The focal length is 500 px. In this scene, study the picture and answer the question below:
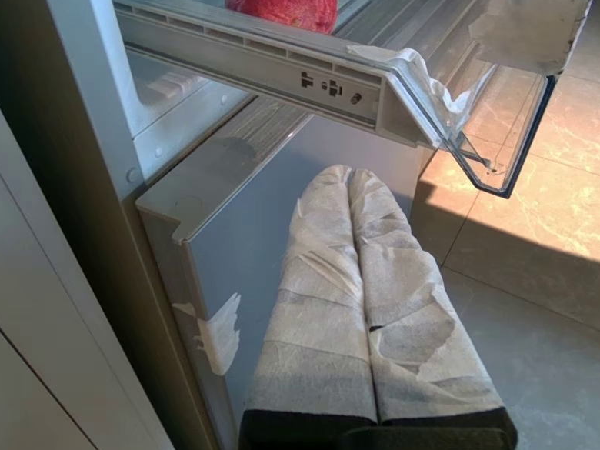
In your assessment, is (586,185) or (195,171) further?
(586,185)

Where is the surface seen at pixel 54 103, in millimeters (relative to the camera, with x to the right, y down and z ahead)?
(-142, -71, 289)

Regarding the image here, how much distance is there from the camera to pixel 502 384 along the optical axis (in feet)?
3.697

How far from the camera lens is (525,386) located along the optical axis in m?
1.121

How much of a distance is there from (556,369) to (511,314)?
0.532ft

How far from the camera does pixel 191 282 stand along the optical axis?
1.193 feet

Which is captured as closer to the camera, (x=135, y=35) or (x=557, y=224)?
(x=135, y=35)

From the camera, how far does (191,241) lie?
1.094 ft

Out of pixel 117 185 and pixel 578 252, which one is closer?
pixel 117 185

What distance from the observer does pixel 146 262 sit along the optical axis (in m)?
0.378

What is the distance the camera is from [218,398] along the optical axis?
52.0 centimetres

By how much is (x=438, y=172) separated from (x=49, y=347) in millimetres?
1417

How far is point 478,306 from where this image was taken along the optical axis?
1266 millimetres

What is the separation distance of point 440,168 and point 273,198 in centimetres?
129.7

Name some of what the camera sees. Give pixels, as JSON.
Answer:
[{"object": "pulled-out clear fridge drawer", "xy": [272, 68]}]

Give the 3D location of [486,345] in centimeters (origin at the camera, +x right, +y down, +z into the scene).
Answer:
(44.7, 28.8, 119.1)

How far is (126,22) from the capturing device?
1.105 feet

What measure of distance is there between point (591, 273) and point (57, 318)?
1.369 m
